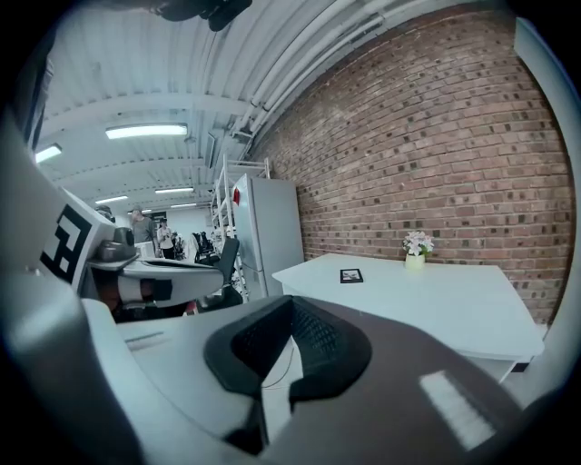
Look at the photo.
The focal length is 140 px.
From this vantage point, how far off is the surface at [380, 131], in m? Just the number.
0.706

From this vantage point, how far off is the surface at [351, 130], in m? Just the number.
0.869

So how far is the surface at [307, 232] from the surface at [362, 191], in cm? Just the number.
71.4

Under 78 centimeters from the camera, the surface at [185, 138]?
no

